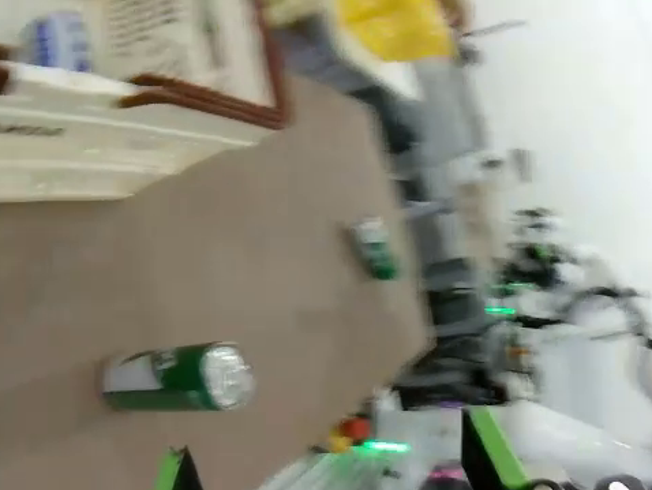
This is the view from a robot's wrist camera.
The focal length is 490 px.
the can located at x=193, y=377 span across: 49 mm
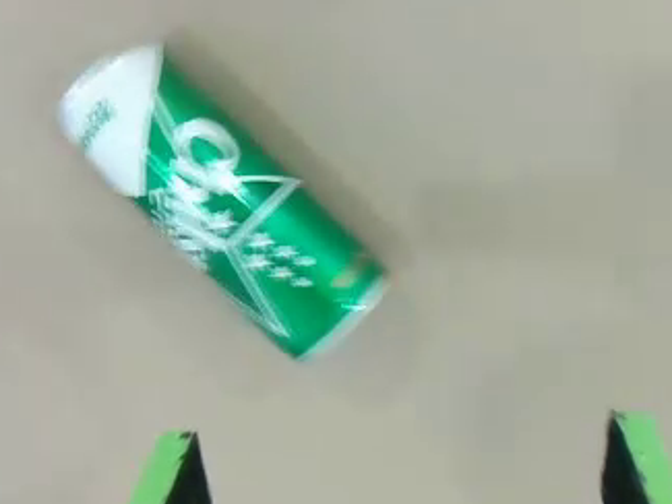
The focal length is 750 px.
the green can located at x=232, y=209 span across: 45 mm
